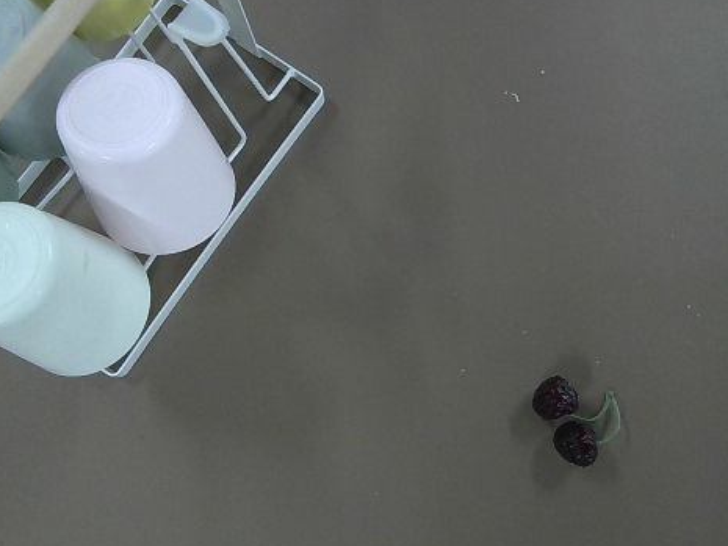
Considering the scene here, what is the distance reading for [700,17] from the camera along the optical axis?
19.31 inches

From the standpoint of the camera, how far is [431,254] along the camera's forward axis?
18.35 inches

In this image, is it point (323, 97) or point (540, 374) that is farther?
point (323, 97)

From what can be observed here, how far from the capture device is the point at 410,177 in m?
0.475

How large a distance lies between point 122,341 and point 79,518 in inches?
5.77

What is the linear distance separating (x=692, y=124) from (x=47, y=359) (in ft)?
1.355

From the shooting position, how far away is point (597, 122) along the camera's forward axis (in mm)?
479

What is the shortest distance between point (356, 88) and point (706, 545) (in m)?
0.358

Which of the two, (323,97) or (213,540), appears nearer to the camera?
(213,540)

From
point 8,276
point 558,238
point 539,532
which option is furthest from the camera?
point 558,238

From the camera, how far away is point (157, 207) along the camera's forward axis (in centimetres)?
34.5

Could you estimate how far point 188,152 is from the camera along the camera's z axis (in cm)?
33.6

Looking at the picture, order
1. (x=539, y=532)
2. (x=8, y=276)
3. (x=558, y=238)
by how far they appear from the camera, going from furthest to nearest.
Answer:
(x=558, y=238), (x=539, y=532), (x=8, y=276)

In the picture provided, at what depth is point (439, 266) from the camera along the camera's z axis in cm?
46.4

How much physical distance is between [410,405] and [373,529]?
7.6 centimetres

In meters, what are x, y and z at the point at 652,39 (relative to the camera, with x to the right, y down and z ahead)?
(0.195, -0.158, 0.488)

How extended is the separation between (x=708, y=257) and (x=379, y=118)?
9.05 inches

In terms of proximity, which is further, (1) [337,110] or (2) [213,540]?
(1) [337,110]

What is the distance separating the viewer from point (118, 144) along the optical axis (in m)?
0.314

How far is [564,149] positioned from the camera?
476 millimetres

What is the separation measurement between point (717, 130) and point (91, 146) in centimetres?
38.8

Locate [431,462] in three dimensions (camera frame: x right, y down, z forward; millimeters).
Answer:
(41, 115, 444)

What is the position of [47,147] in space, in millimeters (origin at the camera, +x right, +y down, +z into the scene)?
(-164, -65, 377)
